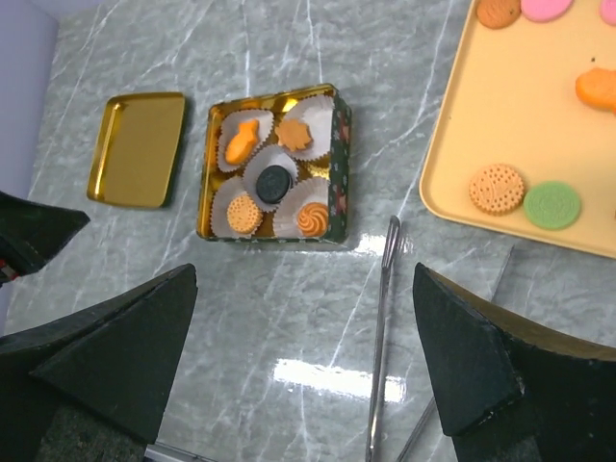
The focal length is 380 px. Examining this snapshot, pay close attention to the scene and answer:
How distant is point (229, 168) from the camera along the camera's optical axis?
47.6 cm

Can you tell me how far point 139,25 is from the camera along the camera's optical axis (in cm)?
63.7

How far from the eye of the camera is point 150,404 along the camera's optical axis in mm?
111

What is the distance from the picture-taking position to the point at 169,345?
124mm

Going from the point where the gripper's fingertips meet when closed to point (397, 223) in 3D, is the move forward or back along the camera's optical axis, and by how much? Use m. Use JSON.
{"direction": "forward", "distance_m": 0.243}

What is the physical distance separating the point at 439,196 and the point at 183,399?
400mm

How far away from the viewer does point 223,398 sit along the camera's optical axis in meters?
0.457

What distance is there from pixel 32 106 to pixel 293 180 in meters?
0.599

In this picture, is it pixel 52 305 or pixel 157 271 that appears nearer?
pixel 157 271

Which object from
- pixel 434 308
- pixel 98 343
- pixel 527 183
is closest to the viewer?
pixel 98 343

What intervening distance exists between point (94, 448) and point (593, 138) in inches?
16.50

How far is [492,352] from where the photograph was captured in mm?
81

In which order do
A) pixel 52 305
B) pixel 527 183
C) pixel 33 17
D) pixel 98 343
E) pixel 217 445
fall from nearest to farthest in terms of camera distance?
pixel 98 343
pixel 527 183
pixel 217 445
pixel 52 305
pixel 33 17

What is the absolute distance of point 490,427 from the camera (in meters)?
0.082

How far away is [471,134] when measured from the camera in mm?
386

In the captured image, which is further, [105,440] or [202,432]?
[202,432]

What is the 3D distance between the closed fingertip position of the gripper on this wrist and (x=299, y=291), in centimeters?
29.4

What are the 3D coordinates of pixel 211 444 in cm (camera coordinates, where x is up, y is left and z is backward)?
(-26.0, 12.6, -45.4)

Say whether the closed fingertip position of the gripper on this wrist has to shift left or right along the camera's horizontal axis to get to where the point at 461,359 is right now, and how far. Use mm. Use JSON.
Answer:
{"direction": "right", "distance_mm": 44}

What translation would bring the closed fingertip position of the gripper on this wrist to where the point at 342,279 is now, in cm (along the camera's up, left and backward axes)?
(-3.7, -3.5, -27.1)

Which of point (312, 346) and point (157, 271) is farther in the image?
point (157, 271)

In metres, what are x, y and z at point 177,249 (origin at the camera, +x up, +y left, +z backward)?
(-0.028, 0.190, -0.523)

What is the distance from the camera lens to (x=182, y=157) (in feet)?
1.793

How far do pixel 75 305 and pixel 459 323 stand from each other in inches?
25.64

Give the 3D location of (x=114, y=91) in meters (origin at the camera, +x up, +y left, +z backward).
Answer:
(0.233, 0.341, -0.636)

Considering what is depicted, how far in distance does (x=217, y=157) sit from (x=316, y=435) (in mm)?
346

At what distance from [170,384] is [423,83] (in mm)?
399
